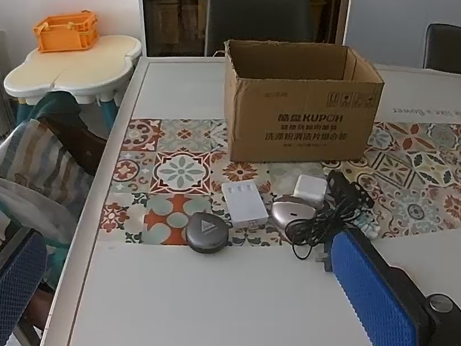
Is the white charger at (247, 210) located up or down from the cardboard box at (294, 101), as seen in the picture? down
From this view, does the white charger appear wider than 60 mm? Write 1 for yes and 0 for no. 0
